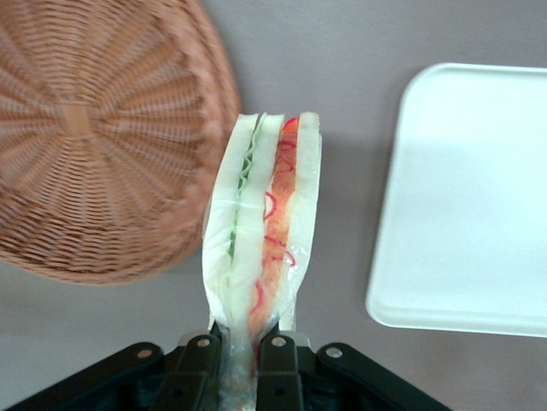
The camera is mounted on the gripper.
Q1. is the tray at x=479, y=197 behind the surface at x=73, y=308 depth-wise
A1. no

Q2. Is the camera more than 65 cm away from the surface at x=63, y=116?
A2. no

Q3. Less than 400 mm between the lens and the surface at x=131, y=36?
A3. yes

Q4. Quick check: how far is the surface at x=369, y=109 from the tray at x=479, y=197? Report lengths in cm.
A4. Best guess: 13.8 cm.

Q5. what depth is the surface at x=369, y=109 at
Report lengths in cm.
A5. 29.3 cm or so.

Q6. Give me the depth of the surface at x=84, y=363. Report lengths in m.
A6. Maybe 0.418 m.

